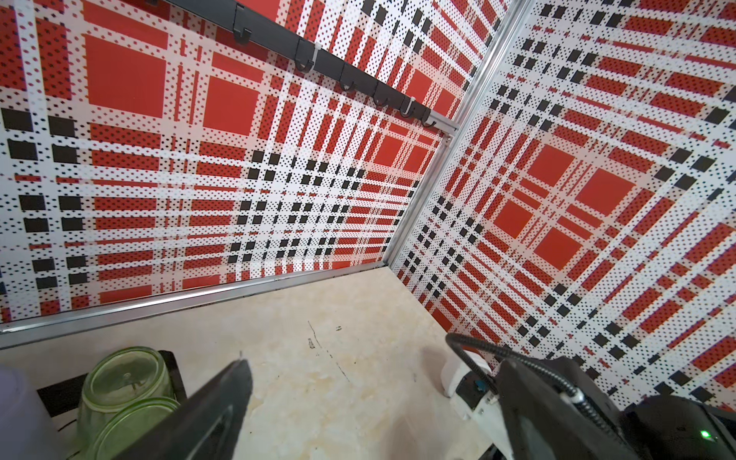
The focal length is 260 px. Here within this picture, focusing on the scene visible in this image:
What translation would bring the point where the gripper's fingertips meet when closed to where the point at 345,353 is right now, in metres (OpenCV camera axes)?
(-0.055, 0.196, 0.445)

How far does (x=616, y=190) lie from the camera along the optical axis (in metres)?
0.525

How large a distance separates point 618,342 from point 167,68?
889 millimetres

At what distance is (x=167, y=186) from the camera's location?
405 millimetres

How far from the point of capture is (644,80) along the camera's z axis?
0.493 m

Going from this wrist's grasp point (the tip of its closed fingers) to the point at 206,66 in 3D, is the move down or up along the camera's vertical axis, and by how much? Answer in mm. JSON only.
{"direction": "up", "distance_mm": 252}

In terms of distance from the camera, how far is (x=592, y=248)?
55.4cm

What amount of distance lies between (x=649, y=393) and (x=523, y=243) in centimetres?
34.2

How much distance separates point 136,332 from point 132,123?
0.984 ft

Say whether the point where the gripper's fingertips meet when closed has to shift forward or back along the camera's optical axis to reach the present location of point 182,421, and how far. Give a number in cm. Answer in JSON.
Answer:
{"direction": "back", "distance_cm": 2.8}

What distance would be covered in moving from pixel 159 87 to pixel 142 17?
68 mm

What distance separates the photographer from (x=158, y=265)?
1.558 feet

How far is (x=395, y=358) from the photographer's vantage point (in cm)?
58.5

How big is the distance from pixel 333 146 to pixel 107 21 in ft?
1.124

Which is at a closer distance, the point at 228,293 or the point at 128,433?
the point at 128,433

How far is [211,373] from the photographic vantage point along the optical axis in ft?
1.340

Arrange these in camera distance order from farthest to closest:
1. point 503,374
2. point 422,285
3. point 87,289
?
point 422,285, point 87,289, point 503,374

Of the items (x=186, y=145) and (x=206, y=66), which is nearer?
(x=206, y=66)

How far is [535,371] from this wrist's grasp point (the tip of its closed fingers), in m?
0.270

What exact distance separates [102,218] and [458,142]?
2.561 feet

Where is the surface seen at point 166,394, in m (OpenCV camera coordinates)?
(-0.231, 0.175, 0.289)

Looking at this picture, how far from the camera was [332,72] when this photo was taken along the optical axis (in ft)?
1.339

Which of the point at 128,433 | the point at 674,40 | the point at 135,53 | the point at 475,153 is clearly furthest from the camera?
the point at 475,153

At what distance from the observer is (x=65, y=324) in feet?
1.292

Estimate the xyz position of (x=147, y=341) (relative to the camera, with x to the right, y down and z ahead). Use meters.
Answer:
(-0.356, 0.168, 0.408)

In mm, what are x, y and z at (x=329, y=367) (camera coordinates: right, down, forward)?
(-82, 254, 500)

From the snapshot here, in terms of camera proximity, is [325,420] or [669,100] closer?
[325,420]
